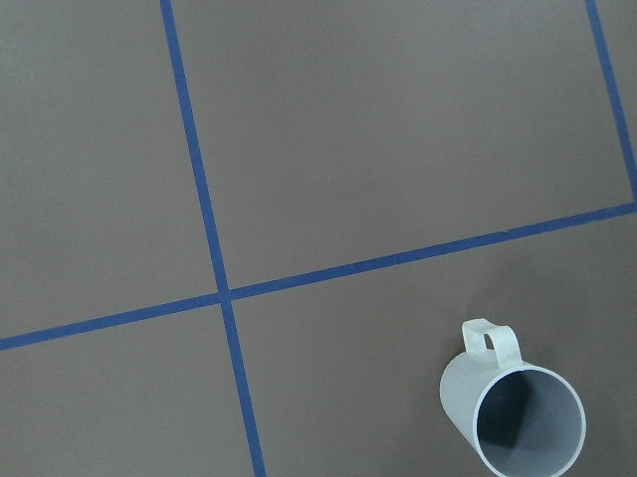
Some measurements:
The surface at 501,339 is three inches above the table.
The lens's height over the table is seventeen inches.
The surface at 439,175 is zero inches above the table.
